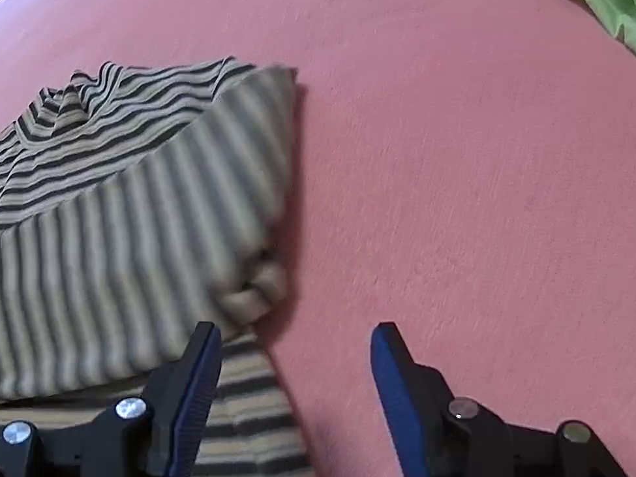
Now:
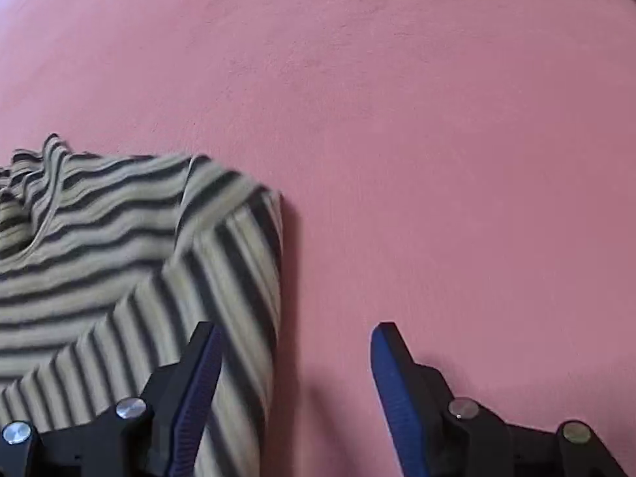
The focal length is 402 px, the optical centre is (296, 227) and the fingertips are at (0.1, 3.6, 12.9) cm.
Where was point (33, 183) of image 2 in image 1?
[90, 88]
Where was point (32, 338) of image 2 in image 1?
[78, 178]
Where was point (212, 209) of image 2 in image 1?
[239, 78]
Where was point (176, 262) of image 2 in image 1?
[214, 102]
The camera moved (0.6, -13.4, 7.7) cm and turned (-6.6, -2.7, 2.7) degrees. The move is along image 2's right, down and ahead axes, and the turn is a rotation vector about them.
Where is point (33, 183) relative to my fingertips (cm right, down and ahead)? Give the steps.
Match in image 1: (90, 88)
Lens distortion: too large to triangulate
Estimated depth ~ 25.6 cm
Right of the camera ~ -20.0 cm
Down from the camera ~ -3.4 cm
Offset = (right, down, depth) - fingertips = (-20.0, -3.4, 25.6) - (0.1, 3.6, 12.9) = (-20.1, -7.0, 12.7) cm
Between the fingers? no
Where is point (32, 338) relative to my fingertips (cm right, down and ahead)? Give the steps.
Match in image 1: (78, 178)
Lens distortion: too large to triangulate
Estimated depth ~ 20.6 cm
Right of the camera ~ -16.7 cm
Down from the camera ~ 7.0 cm
Offset = (right, down, depth) - fingertips = (-16.7, 7.0, 20.6) - (0.1, 3.6, 12.9) = (-16.8, 3.4, 7.7) cm
Between the fingers? no
